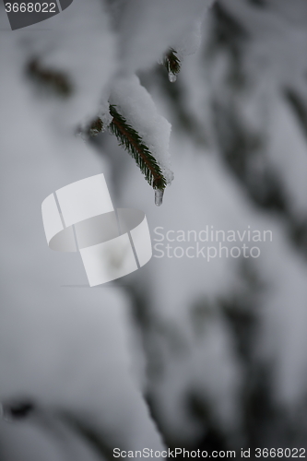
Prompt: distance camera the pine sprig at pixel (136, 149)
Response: 0.365 metres.

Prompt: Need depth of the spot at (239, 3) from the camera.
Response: 0.464 metres.

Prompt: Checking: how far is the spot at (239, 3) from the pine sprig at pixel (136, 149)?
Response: 0.197 metres.

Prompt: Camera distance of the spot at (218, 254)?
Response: 0.469 metres.

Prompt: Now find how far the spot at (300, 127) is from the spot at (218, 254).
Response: 0.137 metres.

